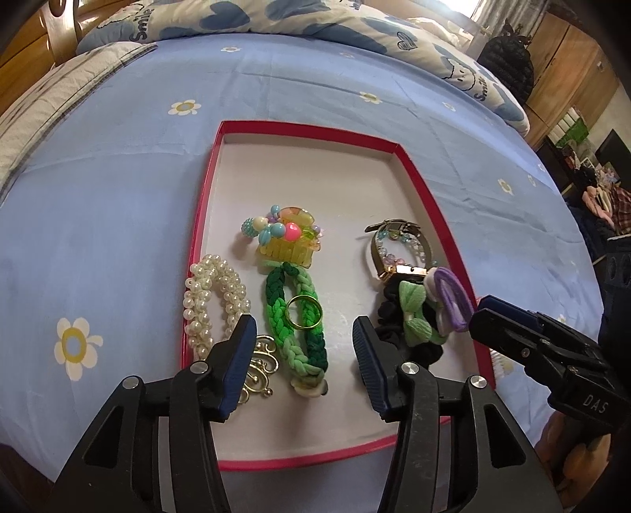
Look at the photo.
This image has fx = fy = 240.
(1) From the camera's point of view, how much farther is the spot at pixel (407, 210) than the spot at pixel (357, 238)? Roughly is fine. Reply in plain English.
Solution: Roughly 0.04 metres farther from the camera.
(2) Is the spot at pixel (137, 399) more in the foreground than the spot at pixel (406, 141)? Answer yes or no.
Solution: yes
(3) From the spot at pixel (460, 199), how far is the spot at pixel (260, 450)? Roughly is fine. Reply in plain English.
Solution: ~0.36 metres
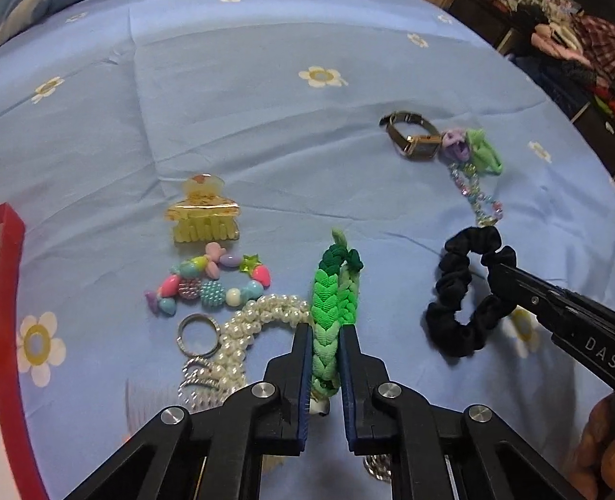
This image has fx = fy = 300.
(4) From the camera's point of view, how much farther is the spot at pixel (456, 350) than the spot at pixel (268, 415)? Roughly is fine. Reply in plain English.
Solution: Roughly 0.09 metres farther from the camera.
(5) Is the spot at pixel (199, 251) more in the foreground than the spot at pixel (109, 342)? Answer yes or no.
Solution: no
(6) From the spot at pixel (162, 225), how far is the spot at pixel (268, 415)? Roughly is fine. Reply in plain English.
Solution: ~0.14 metres
